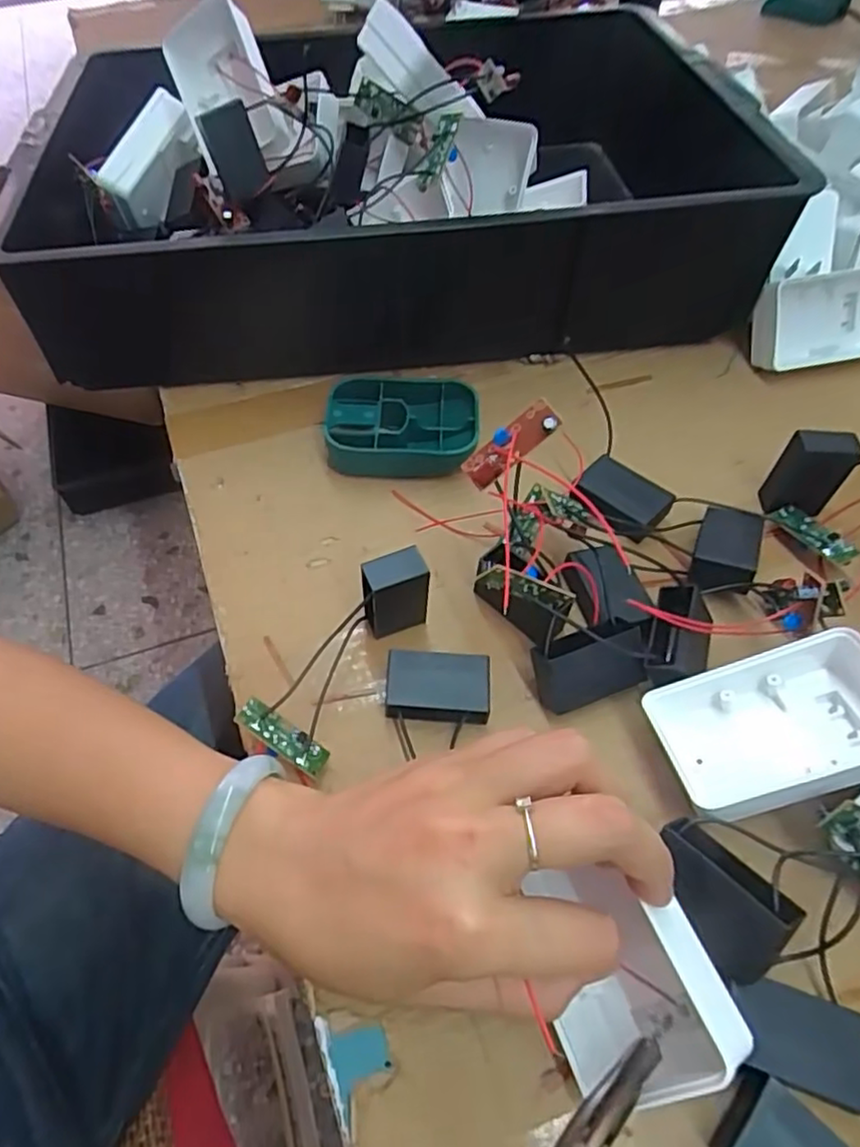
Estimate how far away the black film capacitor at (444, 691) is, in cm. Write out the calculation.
Endpoints: (385, 683), (490, 690)
Real size ≈ 5.0 cm
Apparent size = √((490 − 385)² + (690 − 683)²) = 105 px
Focal length ≈ 650 px
Depth = focal length × real size ÷ apparent size = 650 × 5.0 ÷ 105 = 31.0 cm
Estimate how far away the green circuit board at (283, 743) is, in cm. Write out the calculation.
Endpoints: (240, 709), (324, 769)
Real size ≈ 4.6 cm
Apparent size = √((324 − 240)² + (769 − 709)²) = 103 px
Depth = focal length × real size ÷ apparent size = 650 × 4.6 ÷ 103 = 29.0 cm
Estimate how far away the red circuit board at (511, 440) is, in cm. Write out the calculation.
Endpoints: (469, 479), (553, 409)
Real size ≈ 4.7 cm
Apparent size = √((553 − 469)² + (479 − 409)²) = 109 px
Depth = focal length × real size ÷ apparent size = 650 × 4.7 ÷ 109 = 28.0 cm
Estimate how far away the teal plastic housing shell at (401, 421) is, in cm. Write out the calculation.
Endpoints: (322, 425), (479, 430)
Real size ≈ 9.8 cm
Apparent size = √((479 − 322)² + (430 − 425)²) = 157 px
Depth = focal length × real size ÷ apparent size = 650 × 9.8 ÷ 157 = 40.6 cm
